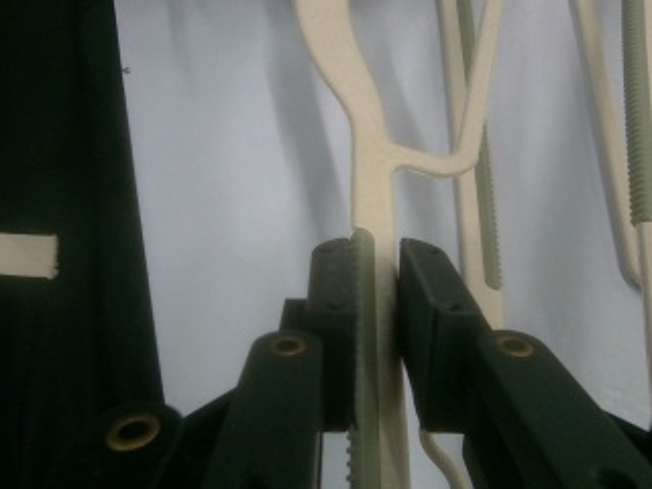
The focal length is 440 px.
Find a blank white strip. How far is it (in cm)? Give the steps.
Location: (9, 253)
Endpoints: (7, 276), (10, 233)
Span in pixels = sqrt((10 - 7)^2 + (276 - 233)^2) = 43 px
Physical span: about 2.0 cm
Distance from the camera = focal length * physical span / span in pixels = 440 * 2.0 / 43 = 20.5 cm
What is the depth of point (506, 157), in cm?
16.6
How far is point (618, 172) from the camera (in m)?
0.163
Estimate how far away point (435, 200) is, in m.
0.163
